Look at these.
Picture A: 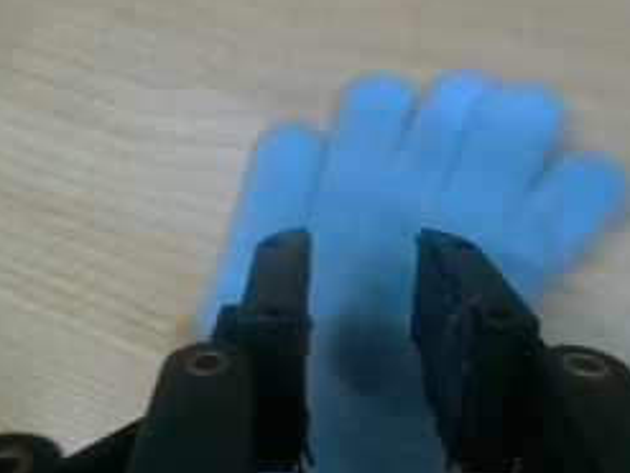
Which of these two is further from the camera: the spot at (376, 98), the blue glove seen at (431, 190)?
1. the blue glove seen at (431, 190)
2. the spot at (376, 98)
2
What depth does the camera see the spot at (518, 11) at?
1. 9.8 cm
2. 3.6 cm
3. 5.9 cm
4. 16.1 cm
4
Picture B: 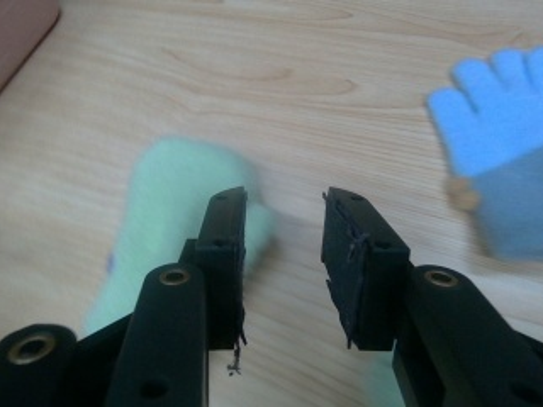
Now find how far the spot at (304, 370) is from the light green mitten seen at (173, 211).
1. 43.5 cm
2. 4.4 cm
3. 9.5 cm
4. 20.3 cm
3
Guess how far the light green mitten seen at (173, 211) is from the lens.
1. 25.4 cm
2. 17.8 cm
2
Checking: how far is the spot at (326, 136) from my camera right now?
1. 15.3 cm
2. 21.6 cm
2
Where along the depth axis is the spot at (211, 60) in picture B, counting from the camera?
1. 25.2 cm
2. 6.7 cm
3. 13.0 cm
1
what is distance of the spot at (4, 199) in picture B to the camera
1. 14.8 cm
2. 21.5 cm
2
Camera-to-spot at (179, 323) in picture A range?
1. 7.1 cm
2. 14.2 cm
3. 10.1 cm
2
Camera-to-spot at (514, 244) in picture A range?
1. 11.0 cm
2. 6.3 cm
1
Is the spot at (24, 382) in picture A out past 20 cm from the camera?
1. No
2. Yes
1
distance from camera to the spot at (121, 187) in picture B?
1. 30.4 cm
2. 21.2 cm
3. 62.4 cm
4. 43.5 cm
2
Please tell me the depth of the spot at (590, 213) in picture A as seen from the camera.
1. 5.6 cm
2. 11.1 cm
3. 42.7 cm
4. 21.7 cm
2
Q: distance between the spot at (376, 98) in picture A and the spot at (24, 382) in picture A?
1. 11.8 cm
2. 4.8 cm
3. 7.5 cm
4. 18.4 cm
1
